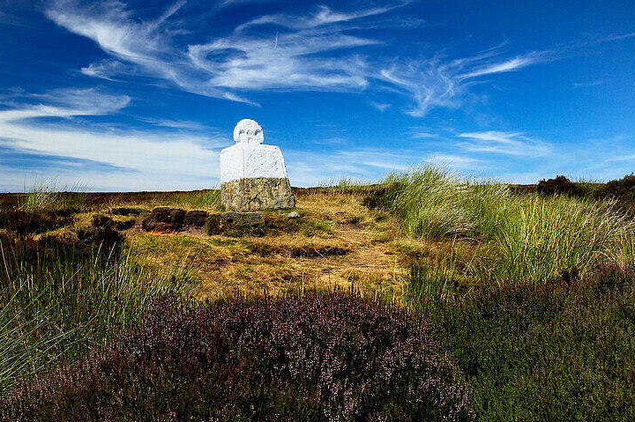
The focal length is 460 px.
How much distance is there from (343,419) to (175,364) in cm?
85

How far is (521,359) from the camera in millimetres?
2653

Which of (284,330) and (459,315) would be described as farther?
(459,315)

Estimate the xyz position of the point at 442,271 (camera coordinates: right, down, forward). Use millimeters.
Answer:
(1601, 776, 5940)

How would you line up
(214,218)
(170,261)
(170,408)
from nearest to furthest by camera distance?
(170,408)
(170,261)
(214,218)

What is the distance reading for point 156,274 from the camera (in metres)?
5.68

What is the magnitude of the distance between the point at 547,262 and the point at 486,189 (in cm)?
669

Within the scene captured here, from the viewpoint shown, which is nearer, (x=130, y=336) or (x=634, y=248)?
(x=130, y=336)

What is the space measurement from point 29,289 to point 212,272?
10.5ft

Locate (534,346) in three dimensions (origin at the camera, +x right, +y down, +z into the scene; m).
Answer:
(1.25, 0.78, 2.70)

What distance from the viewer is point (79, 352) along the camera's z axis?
11.5 ft

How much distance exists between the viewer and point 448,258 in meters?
7.62

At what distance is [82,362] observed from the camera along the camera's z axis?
267 cm

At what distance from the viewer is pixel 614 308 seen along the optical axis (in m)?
3.07

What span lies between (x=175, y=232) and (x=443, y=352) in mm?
8708

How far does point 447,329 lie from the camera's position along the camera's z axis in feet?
11.1

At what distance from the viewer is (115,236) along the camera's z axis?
26.8ft

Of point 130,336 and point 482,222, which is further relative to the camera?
point 482,222

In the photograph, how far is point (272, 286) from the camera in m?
6.89

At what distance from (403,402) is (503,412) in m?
0.49

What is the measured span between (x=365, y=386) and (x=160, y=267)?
4.97 meters

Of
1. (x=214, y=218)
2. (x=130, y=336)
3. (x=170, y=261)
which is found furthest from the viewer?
(x=214, y=218)

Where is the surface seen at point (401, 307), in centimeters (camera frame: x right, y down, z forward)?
(78, 89, 431)
